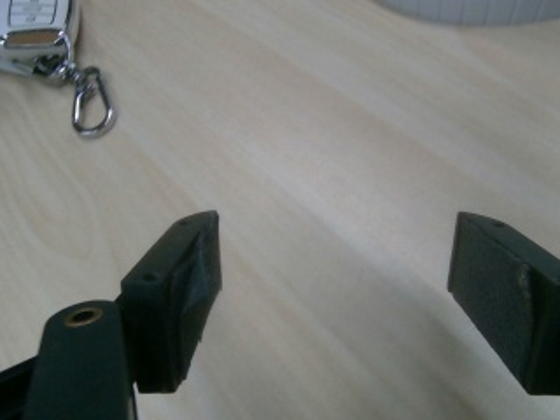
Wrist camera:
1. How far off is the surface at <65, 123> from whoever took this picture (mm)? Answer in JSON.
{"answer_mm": 204}
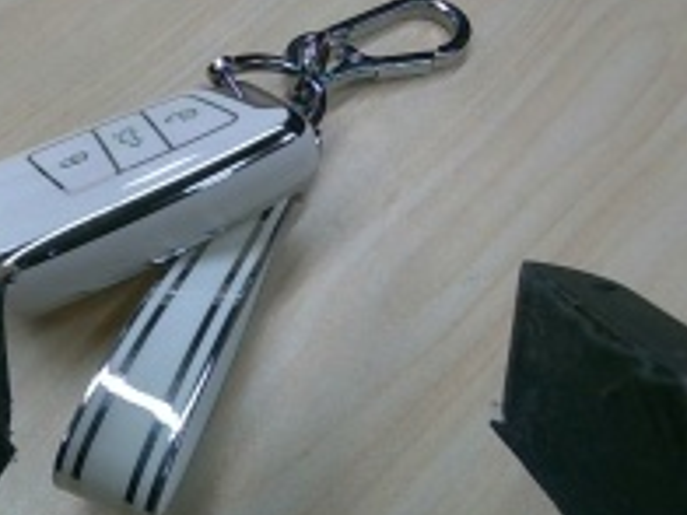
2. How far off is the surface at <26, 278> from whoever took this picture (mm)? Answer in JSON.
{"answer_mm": 119}
